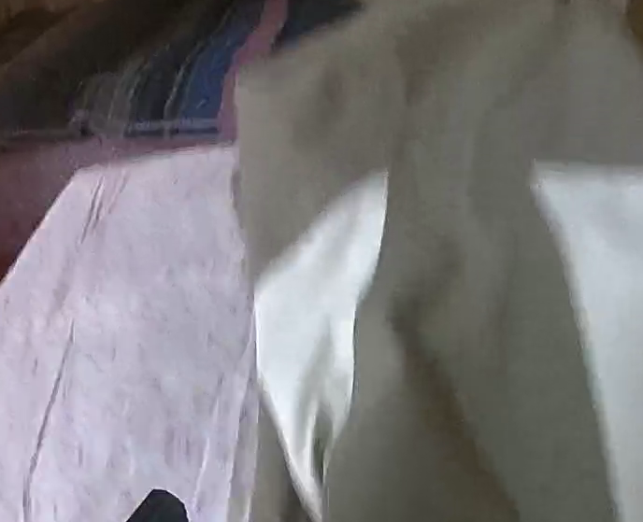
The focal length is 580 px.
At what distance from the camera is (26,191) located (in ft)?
4.205

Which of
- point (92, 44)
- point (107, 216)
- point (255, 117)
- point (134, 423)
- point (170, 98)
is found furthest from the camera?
point (92, 44)

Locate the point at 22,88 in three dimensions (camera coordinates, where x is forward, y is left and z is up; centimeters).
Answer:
(141.0, 84.4, 49.6)

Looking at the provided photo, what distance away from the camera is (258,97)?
221mm

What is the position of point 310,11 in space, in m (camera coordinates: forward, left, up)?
(1.697, 0.057, 0.783)

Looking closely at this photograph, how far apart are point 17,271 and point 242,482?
0.841 ft

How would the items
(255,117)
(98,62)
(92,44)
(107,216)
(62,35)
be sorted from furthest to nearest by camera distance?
1. (62,35)
2. (92,44)
3. (98,62)
4. (107,216)
5. (255,117)

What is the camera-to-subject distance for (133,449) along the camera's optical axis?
0.245 metres

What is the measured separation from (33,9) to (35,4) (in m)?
0.037

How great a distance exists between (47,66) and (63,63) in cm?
5.9

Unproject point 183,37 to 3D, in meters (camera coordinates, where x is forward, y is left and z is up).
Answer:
(1.554, 0.413, 0.646)

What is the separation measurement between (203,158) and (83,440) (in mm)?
273

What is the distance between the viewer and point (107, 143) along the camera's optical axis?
1.222 meters

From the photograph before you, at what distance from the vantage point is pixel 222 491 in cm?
22.4

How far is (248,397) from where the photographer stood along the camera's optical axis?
0.866 feet

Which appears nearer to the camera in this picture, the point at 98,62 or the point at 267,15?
the point at 98,62

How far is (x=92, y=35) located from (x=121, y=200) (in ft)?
5.555

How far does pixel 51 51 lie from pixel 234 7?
2.108 feet

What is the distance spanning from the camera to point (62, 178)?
4.163 ft

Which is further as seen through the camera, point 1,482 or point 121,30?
point 121,30

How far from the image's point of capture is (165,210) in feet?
1.336

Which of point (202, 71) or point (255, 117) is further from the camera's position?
point (202, 71)

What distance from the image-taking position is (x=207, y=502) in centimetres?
22.0
